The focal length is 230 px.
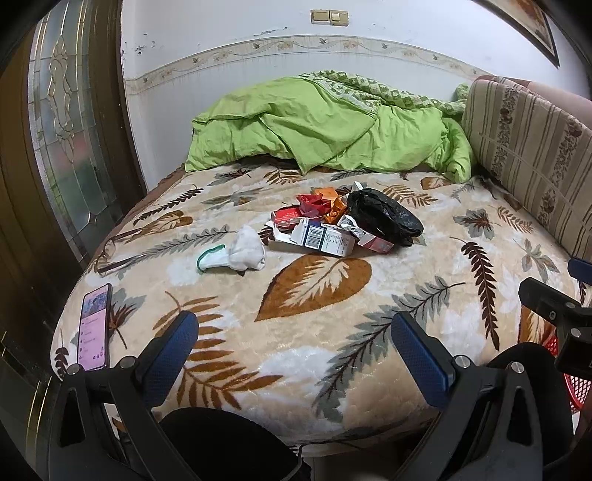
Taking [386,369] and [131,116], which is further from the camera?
[131,116]

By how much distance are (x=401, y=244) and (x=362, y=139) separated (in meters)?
0.483

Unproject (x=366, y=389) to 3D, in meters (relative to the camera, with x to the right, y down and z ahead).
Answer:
(0.071, 0.142, 0.187)

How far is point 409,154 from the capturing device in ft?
2.149

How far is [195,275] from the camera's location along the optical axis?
320mm

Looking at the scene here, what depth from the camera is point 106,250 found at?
0.391 m

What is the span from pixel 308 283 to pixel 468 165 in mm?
737

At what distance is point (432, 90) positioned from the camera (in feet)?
2.601

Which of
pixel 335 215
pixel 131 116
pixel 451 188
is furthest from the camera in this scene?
pixel 131 116

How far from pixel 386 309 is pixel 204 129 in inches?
33.82

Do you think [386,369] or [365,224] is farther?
[365,224]

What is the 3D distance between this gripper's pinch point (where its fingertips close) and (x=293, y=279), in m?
0.176

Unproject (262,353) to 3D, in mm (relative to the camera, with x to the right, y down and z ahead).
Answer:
(-35, 113, 221)

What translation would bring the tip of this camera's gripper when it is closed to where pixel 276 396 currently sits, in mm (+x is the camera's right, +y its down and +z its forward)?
(-18, 111, 58)

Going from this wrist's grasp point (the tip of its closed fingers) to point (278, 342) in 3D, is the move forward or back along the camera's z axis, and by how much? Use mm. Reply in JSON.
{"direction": "forward", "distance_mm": 101}

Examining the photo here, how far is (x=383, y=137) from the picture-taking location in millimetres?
676

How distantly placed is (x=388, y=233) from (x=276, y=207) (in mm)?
261

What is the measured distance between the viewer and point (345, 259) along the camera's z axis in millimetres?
341

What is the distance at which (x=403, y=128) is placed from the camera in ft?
2.159

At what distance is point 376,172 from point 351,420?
0.682 metres

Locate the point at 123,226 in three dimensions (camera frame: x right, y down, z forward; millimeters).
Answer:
(-473, -55, 494)

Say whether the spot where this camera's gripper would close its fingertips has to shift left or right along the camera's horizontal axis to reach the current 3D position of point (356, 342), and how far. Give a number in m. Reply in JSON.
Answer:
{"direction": "right", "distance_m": 0.066}

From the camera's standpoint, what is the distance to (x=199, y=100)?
2.764 ft

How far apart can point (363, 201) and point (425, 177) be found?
500 mm

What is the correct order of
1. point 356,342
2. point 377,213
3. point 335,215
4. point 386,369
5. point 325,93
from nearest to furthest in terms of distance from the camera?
1. point 386,369
2. point 356,342
3. point 377,213
4. point 335,215
5. point 325,93

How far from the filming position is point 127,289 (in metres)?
0.294

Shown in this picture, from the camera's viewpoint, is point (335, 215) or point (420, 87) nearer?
point (335, 215)
